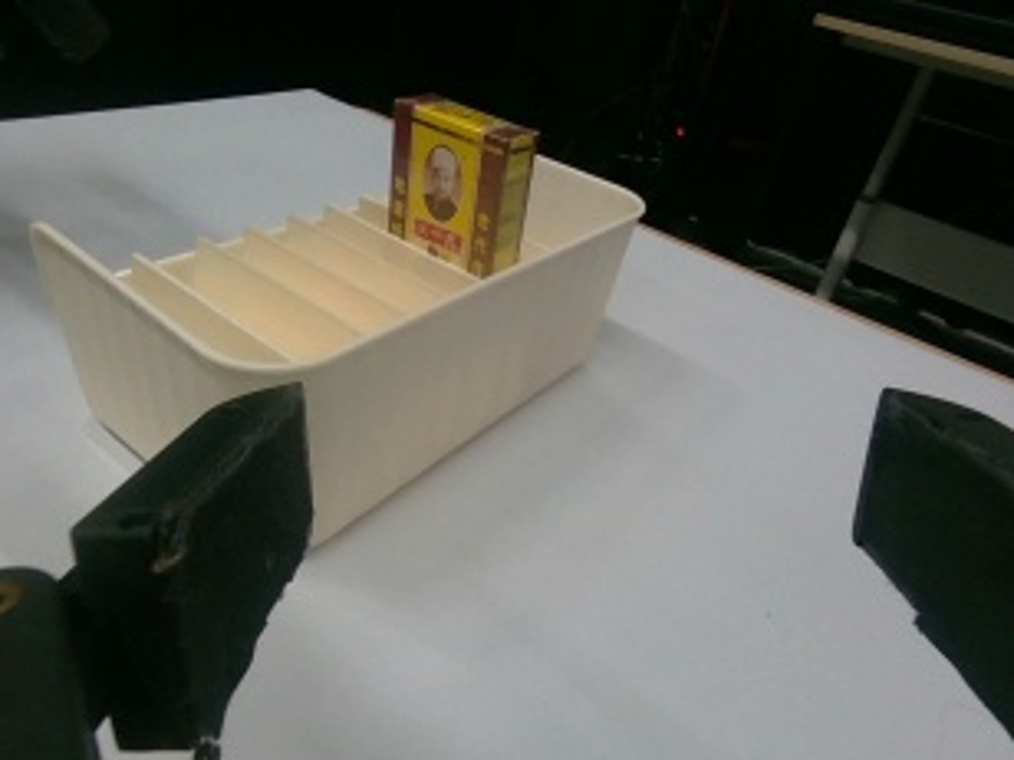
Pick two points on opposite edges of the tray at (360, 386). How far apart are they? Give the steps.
True size: about 22.5 cm
Edges: (86, 394), (596, 330)
Size in pixels = sqrt((596 - 86)^2 + (394 - 330)^2) = 514 px
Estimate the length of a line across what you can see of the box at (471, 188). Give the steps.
True size: about 6.7 cm
Edges: (392, 176), (529, 198)
Size in pixels = sqrt((529 - 392)^2 + (198 - 176)^2) = 139 px
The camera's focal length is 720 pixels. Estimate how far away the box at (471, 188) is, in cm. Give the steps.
Depth = focal length * true size / size in pixels = 720 * 6.7 / 139 = 34.7 cm
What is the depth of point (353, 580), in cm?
25.4
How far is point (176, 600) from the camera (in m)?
0.061
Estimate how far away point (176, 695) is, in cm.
6.4
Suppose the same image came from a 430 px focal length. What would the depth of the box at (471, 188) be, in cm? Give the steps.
Depth = focal length * true size / size in pixels = 430 * 6.7 / 139 = 20.7 cm
